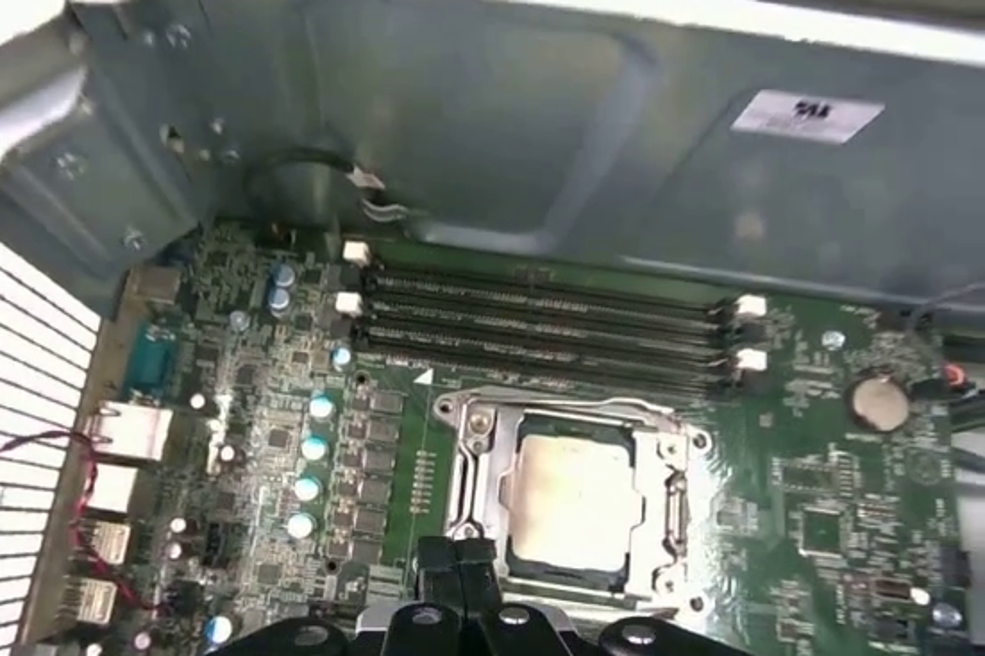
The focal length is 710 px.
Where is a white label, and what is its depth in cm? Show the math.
Position in the image: (792, 115)
Edges: (745, 109), (865, 125)
Size in the image = sqrt((865 - 745)^2 + (125 - 109)^2) = 121 px
Actual size ≈ 3.0 cm
Depth = focal length * actual size / size in the image = 710 * 3.0 / 121 = 17.6 cm
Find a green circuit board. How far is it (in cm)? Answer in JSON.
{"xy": [825, 521], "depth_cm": 25.3}
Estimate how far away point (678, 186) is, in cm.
21.8
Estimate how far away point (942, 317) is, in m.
0.279
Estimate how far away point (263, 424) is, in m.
0.258
